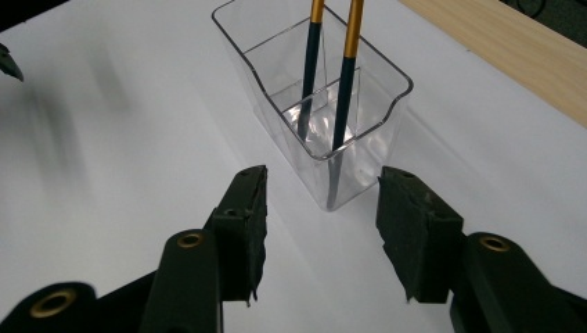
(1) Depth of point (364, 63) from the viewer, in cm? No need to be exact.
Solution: approximately 18 centimetres
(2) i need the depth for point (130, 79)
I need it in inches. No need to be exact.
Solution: approximately 13 inches
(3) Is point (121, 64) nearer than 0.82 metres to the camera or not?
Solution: yes
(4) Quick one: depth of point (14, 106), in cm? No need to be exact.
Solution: approximately 34 centimetres
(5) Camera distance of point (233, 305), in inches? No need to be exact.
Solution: approximately 8 inches
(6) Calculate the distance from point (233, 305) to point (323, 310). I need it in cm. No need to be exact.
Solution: approximately 6 centimetres
